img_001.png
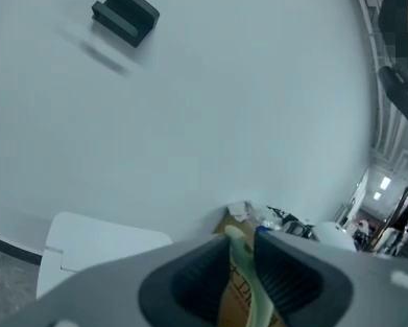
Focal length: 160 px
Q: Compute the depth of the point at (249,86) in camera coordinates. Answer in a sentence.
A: The depth is 0.609 m.
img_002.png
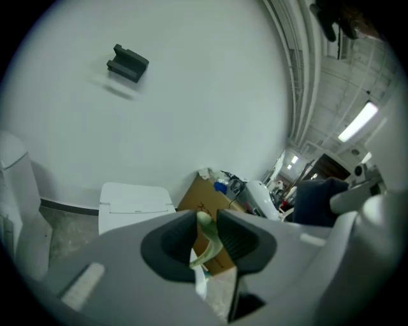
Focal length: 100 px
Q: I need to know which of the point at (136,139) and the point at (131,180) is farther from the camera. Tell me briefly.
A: The point at (131,180), by depth.
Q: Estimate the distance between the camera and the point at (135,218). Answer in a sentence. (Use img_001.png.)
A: It's roughly 0.657 m from the lens.
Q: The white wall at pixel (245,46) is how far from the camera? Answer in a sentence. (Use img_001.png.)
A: Its depth is about 0.524 m.
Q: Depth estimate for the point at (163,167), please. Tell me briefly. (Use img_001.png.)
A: 0.617 m, roughly.
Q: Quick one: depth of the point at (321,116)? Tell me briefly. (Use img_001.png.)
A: About 0.916 m from the camera.
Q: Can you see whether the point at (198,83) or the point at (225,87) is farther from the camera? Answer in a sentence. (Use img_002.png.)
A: I think the point at (225,87).
